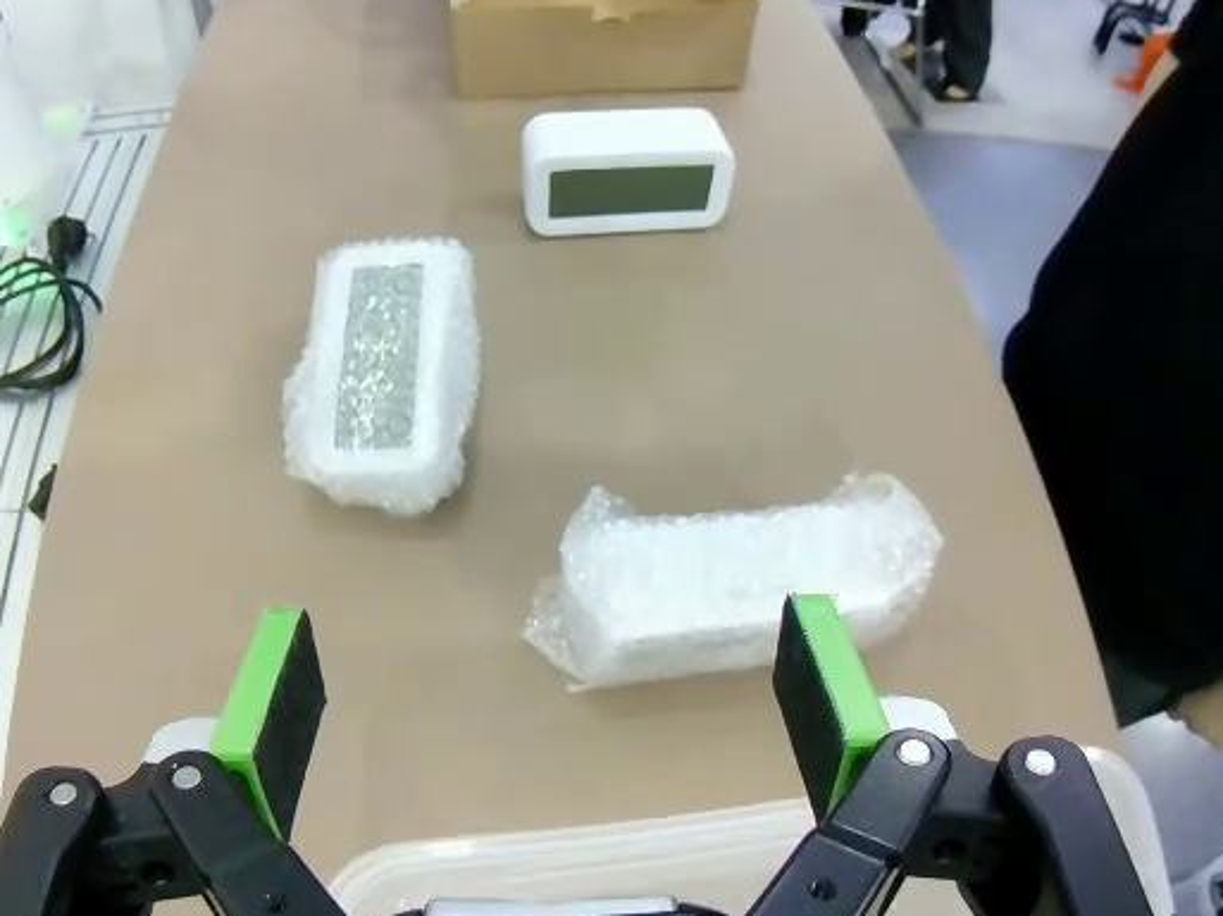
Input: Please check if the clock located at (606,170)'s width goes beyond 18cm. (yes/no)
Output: no
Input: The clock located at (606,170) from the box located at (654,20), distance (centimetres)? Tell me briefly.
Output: Straight-line distance, the clock located at (606,170) to the box located at (654,20): 17.8cm.
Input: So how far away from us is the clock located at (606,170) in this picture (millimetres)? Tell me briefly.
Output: The clock located at (606,170) lies at roughly 538mm from the camera.
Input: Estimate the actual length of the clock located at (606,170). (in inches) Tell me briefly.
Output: The length of the clock located at (606,170) is about 5.4in.
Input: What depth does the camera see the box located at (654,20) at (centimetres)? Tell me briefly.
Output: The z-distance from the camera to the box located at (654,20) is 62.9cm.
